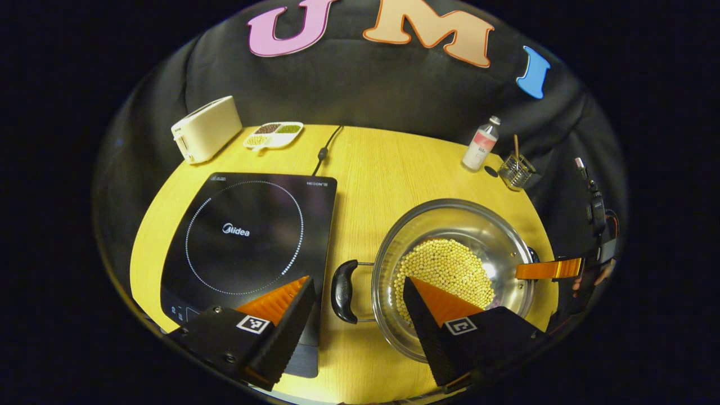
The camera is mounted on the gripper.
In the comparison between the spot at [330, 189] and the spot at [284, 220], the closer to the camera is the spot at [284, 220].
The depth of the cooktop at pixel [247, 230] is 21.0 cm.
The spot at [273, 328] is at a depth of 6.6 cm.
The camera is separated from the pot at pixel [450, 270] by 22.4 cm.
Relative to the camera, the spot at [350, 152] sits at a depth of 42.7 cm.
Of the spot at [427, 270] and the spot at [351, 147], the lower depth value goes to the spot at [427, 270].
